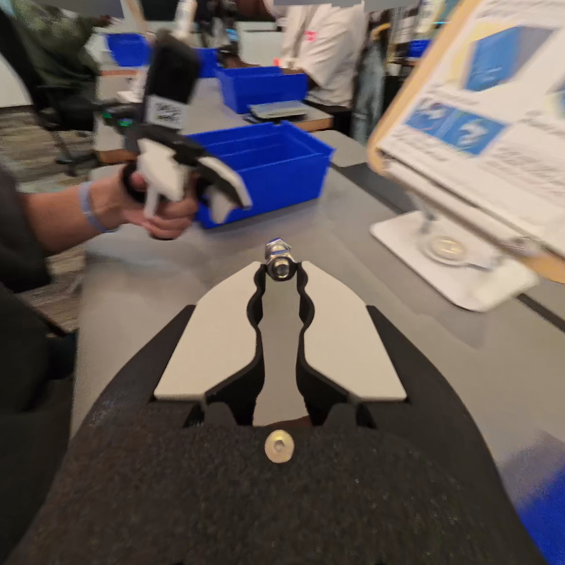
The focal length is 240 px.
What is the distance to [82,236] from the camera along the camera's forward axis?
34.7 centimetres

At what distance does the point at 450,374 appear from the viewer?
0.915 ft

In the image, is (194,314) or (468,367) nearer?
(194,314)

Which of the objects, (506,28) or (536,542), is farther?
(506,28)

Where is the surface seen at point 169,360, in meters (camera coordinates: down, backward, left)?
(0.024, -0.072, 0.034)

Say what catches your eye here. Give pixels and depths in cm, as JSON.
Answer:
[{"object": "bolt", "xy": [279, 269], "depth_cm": 12.9}, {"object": "silver hex nut", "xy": [277, 247], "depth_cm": 13.7}, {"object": "grey table", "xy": [400, 300], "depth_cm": 35.0}]

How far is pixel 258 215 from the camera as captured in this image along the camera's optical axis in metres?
0.490

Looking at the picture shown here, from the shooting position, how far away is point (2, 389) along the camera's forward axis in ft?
0.784

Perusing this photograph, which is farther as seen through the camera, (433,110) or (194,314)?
(433,110)

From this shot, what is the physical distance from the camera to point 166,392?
0.063 m

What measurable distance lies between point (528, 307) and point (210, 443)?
47.2 centimetres

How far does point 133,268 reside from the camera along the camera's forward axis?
0.386 m

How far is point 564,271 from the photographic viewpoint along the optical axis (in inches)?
8.69

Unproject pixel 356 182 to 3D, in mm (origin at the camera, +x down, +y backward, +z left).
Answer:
(-248, -589, -184)

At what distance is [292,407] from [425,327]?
207 millimetres

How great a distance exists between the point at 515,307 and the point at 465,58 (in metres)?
0.335

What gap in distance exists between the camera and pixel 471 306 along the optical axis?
0.338 m

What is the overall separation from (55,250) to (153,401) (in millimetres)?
431
